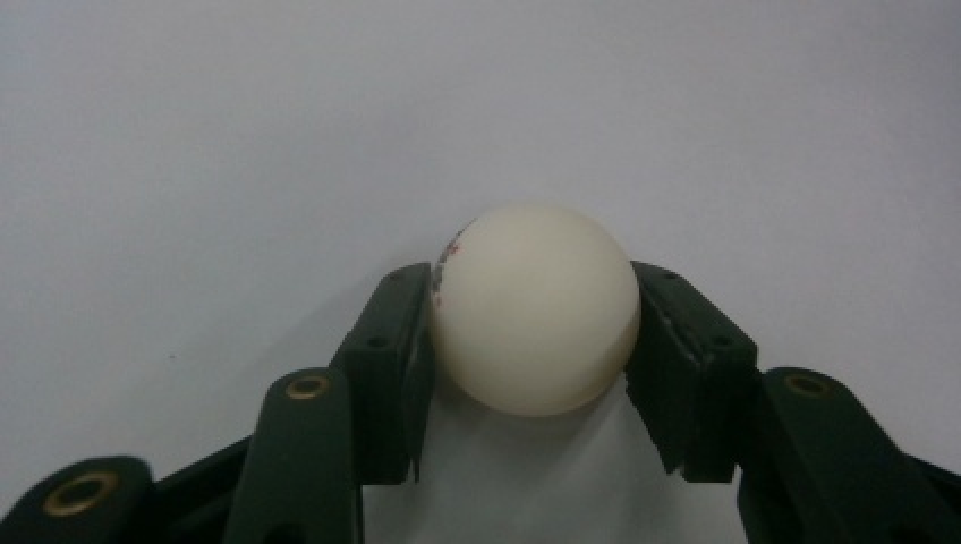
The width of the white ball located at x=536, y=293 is 31 mm.
